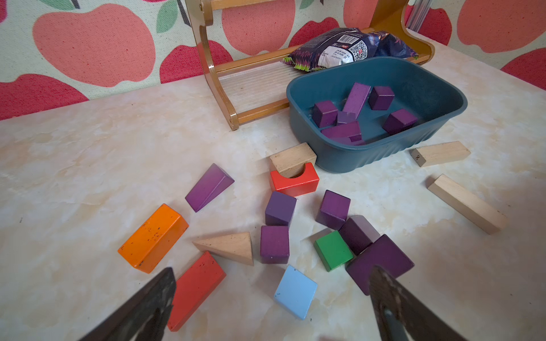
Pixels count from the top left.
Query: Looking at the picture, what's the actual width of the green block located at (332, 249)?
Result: 32 mm
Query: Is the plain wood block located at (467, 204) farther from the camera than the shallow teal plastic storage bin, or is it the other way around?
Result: the shallow teal plastic storage bin
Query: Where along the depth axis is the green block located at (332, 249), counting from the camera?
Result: 205 mm
